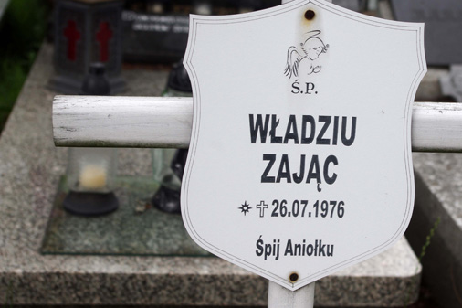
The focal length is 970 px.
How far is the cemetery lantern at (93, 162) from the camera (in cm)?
223.5
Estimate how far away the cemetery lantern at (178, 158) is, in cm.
228.1
